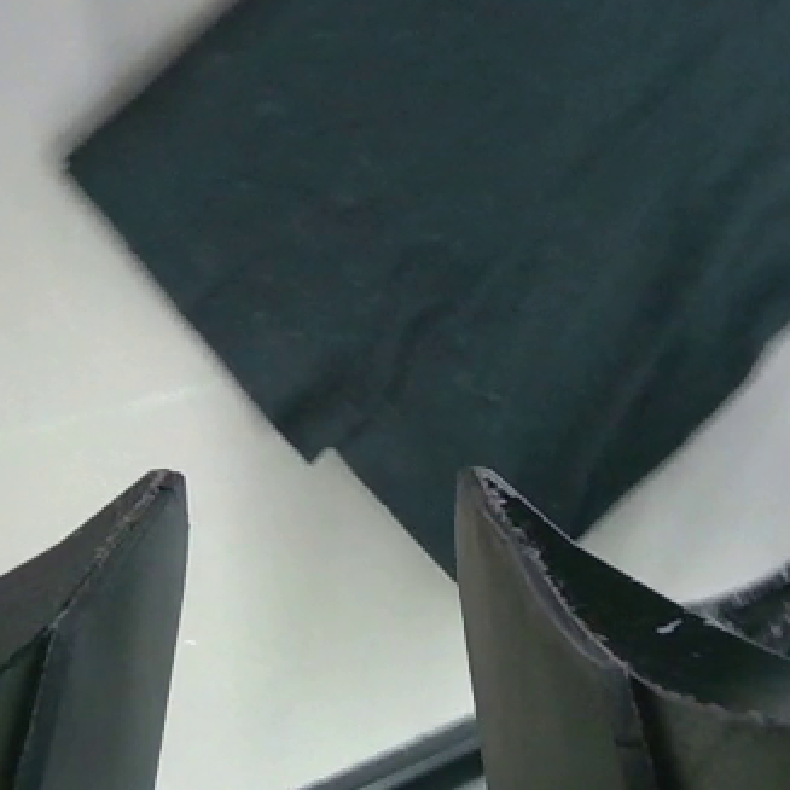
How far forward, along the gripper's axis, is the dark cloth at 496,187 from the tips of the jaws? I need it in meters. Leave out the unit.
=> 0.154
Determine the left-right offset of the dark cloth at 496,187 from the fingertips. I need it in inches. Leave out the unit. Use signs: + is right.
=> 2.2
